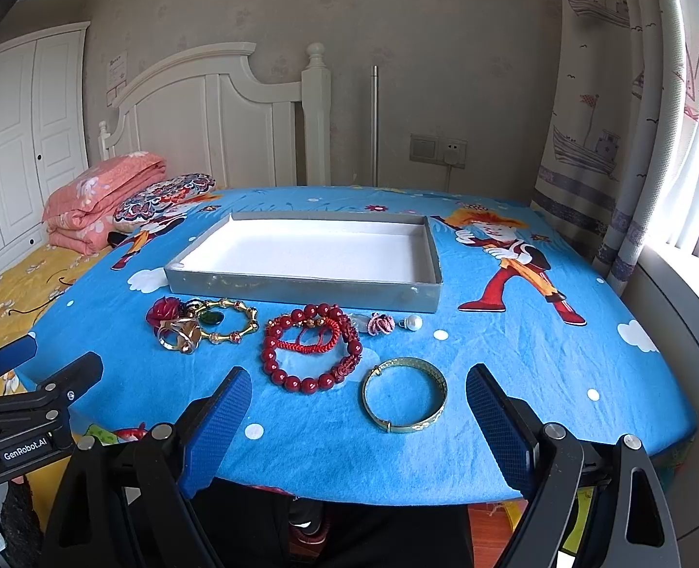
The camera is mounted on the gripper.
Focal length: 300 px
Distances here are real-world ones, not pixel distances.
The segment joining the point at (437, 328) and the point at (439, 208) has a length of 33.3 centimeters.
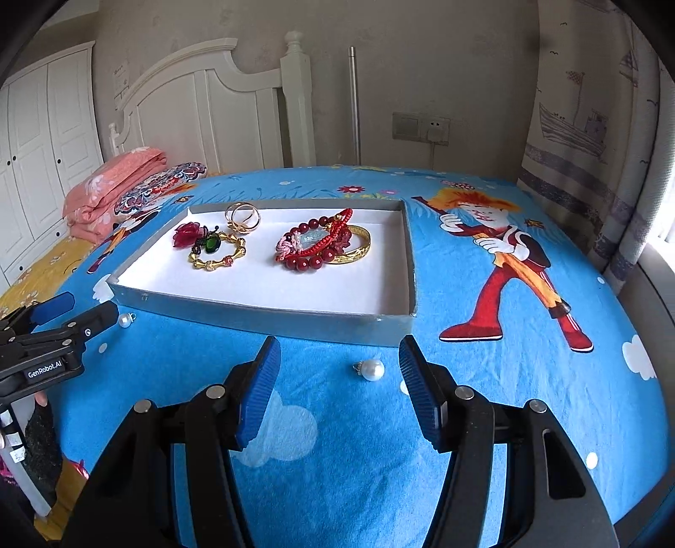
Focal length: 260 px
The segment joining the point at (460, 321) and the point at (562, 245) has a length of 24.1 centimeters.
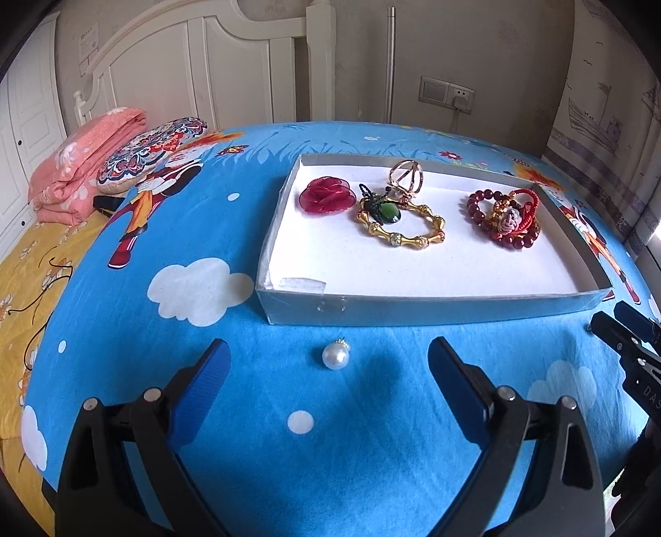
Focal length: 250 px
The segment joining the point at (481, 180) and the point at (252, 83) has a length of 77.0 centimeters.
